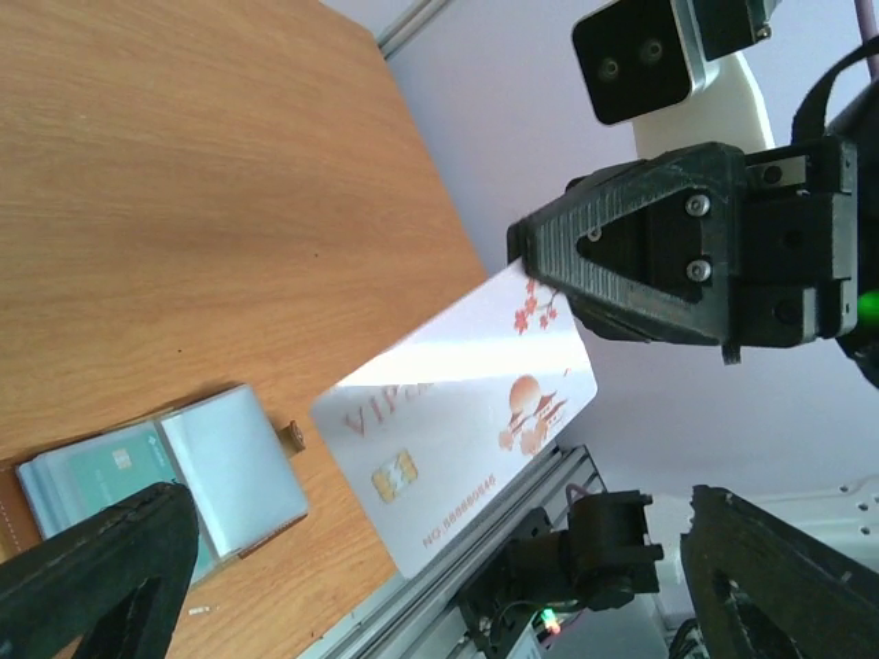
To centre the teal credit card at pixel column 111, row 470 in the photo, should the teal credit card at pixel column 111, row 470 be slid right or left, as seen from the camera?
right
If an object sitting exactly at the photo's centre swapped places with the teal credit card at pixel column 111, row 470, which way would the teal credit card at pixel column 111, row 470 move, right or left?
right
